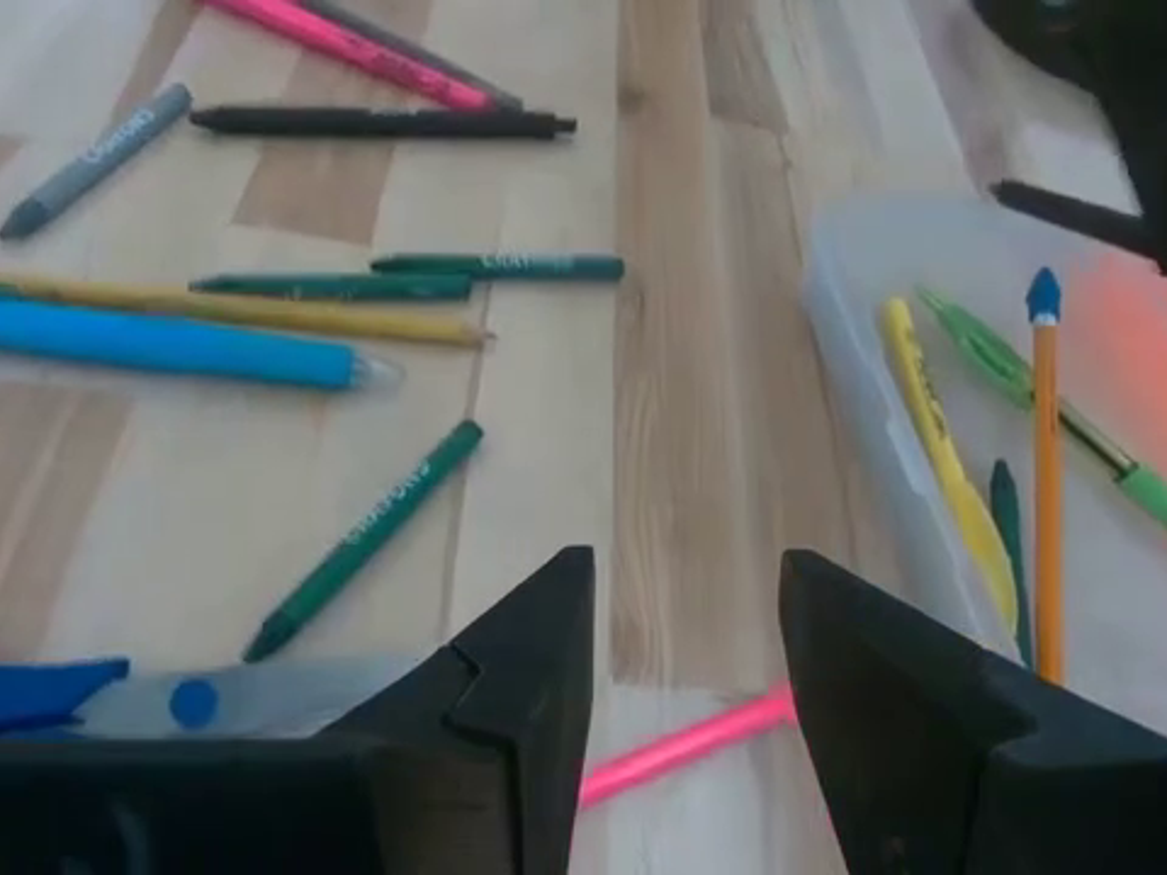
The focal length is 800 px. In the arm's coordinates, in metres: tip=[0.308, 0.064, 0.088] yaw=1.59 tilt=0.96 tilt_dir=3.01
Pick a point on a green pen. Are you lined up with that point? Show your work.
Green pen: pixel (399, 506)
Going straight down, the gripper lands at: (563, 750)
Error right in the image ~ -0.049 m
Error up in the image ~ 0.061 m
Image right, in the arm's axes = (cos(yaw), sin(yaw)) = (cos(1.59), sin(1.59)) = (-0.019, 1.000)
Image up, in the arm's axes = (-sin(yaw), cos(yaw)) = (-1.000, -0.019)
Move = error right * image right + error up * image up = -0.049 * (-0.019, 1.000) + 0.061 * (-1.000, -0.019) = (-0.060, -0.050) m
New position = tip + move = (0.308, 0.064) + (-0.060, -0.050) = (0.248, 0.014) m
Length of the move = sqrt((-0.060)**2 + (-0.050)**2) = 0.078 m
Lined up (within 0.02 m)? 0.078 >= 0.02, so no
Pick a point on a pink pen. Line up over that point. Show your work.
Pink pen: pixel (373, 59)
Going straight down, the gripper lands at: (563, 750)
Error right in the image ~ -0.091 m
Error up in the image ~ 0.267 m
Image right, in the arm's axes = (cos(yaw), sin(yaw)) = (cos(1.59), sin(1.59)) = (-0.019, 1.000)
Image up, in the arm's axes = (-sin(yaw), cos(yaw)) = (-1.000, -0.019)
Move = error right * image right + error up * image up = -0.091 * (-0.019, 1.000) + 0.267 * (-1.000, -0.019) = (-0.265, -0.096) m
New position = tip + move = (0.308, 0.064) + (-0.265, -0.096) = (0.043, -0.032) m
Length of the move = sqrt((-0.265)**2 + (-0.096)**2) = 0.282 m
Lined up before moving (within 0.02 m)? 0.282 >= 0.02, so no
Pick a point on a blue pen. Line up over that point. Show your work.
Blue pen: pixel (166, 343)
Going straight down, the gripper lands at: (563, 750)
Error right in the image ~ -0.120 m
Error up in the image ~ 0.103 m
Image right, in the arm's axes = (cos(yaw), sin(yaw)) = (cos(1.59), sin(1.59)) = (-0.019, 1.000)
Image up, in the arm's axes = (-sin(yaw), cos(yaw)) = (-1.000, -0.019)
Move = error right * image right + error up * image up = -0.120 * (-0.019, 1.000) + 0.103 * (-1.000, -0.019) = (-0.101, -0.122) m
New position = tip + move = (0.308, 0.064) + (-0.101, -0.122) = (0.207, -0.058) m
Length of the move = sqrt((-0.101)**2 + (-0.122)**2) = 0.158 m
Lined up before moving (within 0.02 m)? 0.158 >= 0.02, so no
